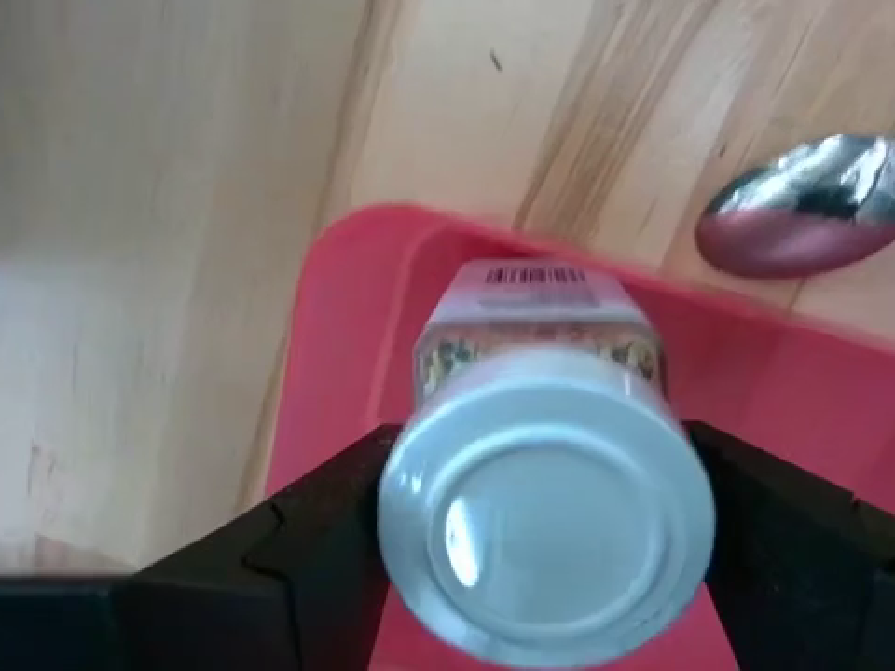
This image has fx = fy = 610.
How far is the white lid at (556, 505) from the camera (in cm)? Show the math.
Real size ≈ 4.4 cm
Endpoints: (406, 599), (678, 429)
Size in pixels = √((678 − 406)² + (599 − 429)²) = 321 px
Depth = focal length × real size ÷ size in pixels = 610 × 4.4 ÷ 321 = 8.4 cm
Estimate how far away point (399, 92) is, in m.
0.166
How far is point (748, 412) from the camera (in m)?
0.187
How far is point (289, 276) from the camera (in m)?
0.185
